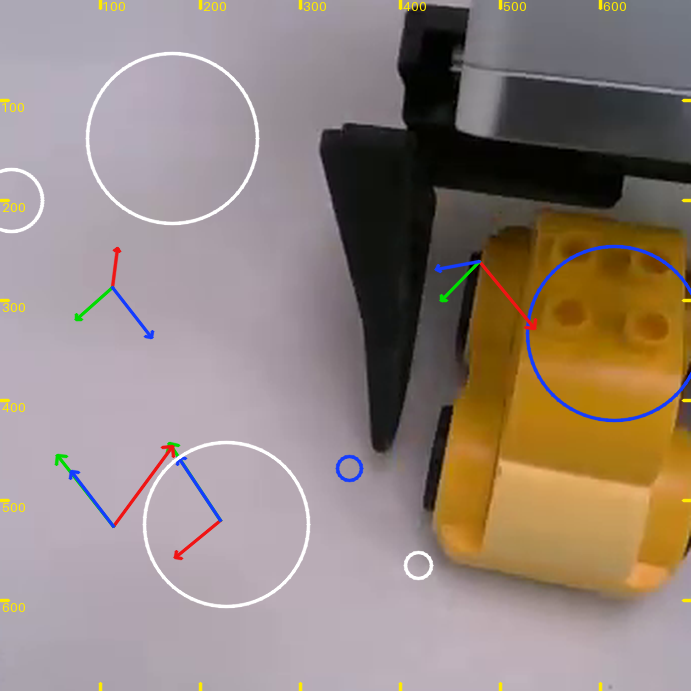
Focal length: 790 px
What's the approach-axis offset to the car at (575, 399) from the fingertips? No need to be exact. 7 centimetres
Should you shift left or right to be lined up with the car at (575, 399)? right
